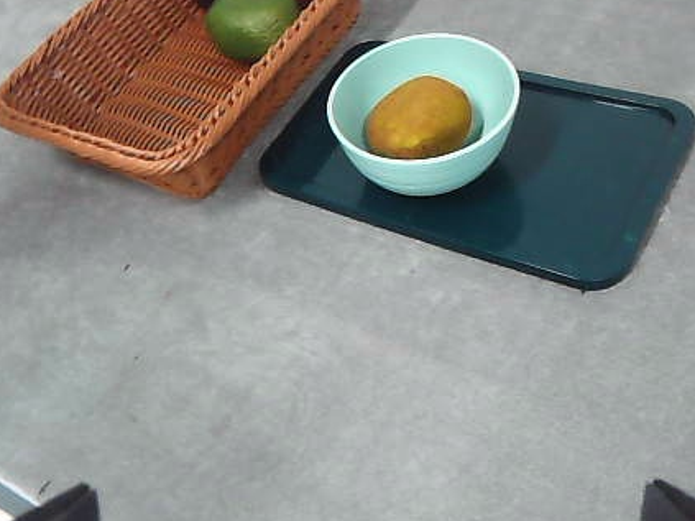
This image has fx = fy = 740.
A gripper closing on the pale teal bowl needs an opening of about 11.7 cm.
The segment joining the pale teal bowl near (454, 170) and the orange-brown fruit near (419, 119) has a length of 4.5 cm.
